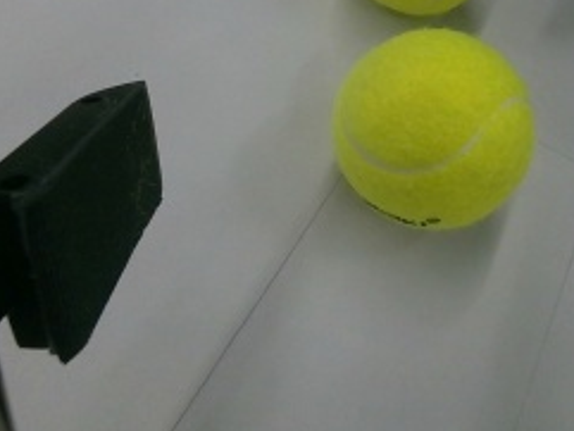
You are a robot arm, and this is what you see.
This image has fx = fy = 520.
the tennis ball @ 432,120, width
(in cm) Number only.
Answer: 6.2
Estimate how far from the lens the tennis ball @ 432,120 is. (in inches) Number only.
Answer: 5.8
